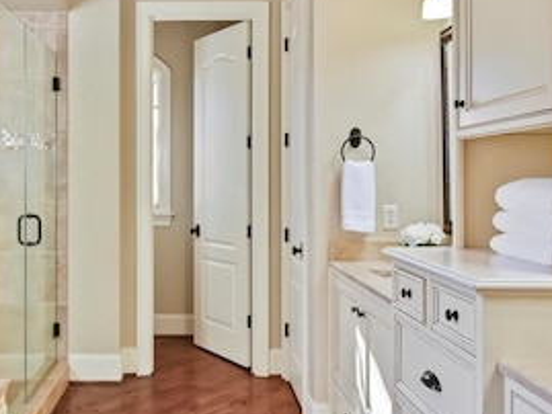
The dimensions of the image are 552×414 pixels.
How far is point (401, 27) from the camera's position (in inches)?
111

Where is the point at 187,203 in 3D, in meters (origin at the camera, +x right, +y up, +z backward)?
(-0.75, 0.03, -4.58)

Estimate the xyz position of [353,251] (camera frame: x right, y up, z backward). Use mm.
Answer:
(346, -207, -2798)

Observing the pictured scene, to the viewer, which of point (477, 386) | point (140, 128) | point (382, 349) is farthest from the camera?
point (140, 128)

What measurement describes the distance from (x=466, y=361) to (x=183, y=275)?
11.3 feet

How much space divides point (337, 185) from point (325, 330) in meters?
0.70

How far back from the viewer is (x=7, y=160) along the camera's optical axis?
2.71m

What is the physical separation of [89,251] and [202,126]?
4.19 ft

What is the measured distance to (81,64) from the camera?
128 inches

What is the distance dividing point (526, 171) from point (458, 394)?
2.66ft

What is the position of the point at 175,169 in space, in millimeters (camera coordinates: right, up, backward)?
(-851, 318, -4566)

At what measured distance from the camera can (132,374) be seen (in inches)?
135

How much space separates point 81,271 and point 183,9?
1.75 meters

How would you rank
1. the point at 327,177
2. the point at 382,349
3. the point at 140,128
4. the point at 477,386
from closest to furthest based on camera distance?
the point at 477,386
the point at 382,349
the point at 327,177
the point at 140,128

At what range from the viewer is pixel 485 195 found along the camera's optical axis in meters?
1.90

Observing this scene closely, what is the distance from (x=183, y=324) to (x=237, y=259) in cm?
112

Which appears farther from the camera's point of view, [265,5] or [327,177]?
[265,5]

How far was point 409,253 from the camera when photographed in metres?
1.74

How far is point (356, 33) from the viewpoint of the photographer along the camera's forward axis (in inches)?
109

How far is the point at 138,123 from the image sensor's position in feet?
11.1

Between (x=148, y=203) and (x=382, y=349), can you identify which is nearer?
(x=382, y=349)

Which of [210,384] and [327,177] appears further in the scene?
[210,384]

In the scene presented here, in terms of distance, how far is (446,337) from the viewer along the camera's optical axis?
1.46 m
